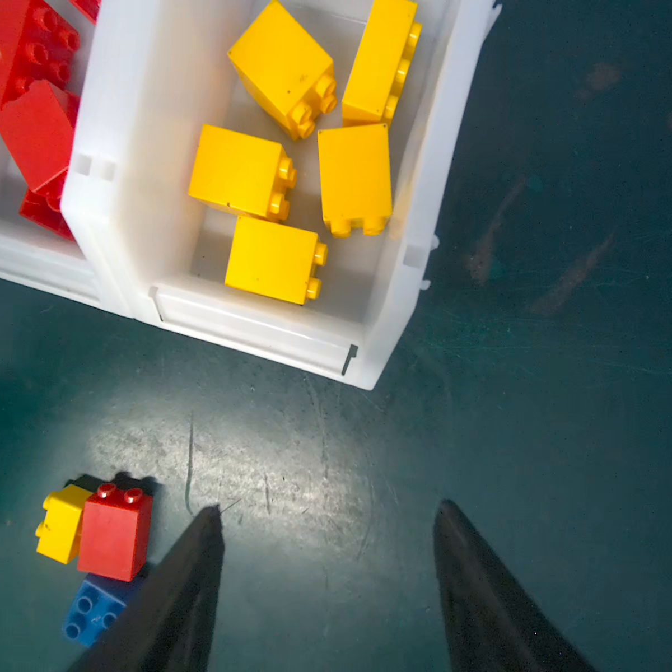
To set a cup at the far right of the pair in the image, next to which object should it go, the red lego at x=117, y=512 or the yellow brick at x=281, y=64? The yellow brick.
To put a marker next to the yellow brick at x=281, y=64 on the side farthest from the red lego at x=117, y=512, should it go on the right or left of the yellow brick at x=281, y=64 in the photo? Right.
